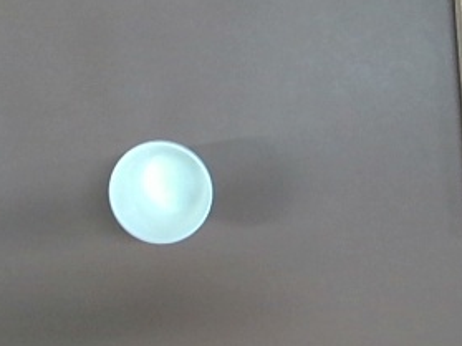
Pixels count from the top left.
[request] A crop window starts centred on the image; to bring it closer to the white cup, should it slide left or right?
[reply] left
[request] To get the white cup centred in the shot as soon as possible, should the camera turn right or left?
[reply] left
